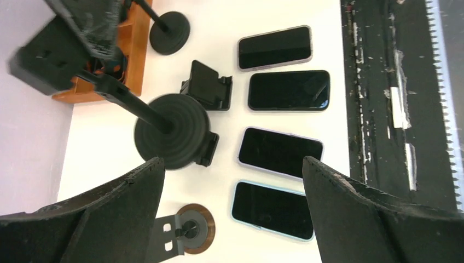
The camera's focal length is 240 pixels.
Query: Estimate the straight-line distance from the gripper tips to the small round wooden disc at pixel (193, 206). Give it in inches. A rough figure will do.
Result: approx. 14 inches
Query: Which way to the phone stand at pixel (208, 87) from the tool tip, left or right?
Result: left
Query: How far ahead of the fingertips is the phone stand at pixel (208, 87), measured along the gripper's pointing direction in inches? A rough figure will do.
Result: approx. 11 inches
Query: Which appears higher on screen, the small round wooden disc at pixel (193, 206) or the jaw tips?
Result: the jaw tips
